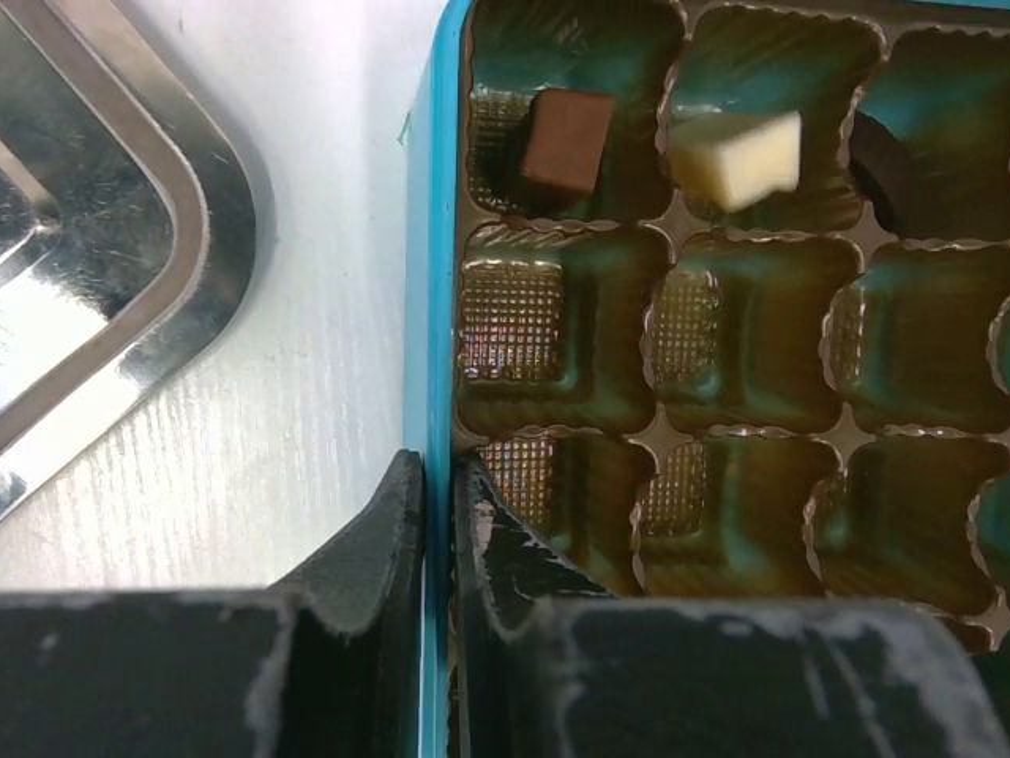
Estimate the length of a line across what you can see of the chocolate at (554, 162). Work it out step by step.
Real size ≈ 2.5 cm
Edge pixels: (544, 212), (570, 90)
Apparent size = √((570 - 544)² + (212 - 90)²) = 125 px
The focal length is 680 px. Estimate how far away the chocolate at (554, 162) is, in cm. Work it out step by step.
Depth = focal length · real size / apparent size = 680 · 2.5 / 125 = 13.6 cm
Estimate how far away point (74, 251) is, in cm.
16.2
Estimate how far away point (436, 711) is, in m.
0.117
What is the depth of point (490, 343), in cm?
16.2
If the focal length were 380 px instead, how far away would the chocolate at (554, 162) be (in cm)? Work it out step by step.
Depth = focal length · real size / apparent size = 380 · 2.5 / 125 = 7.6 cm
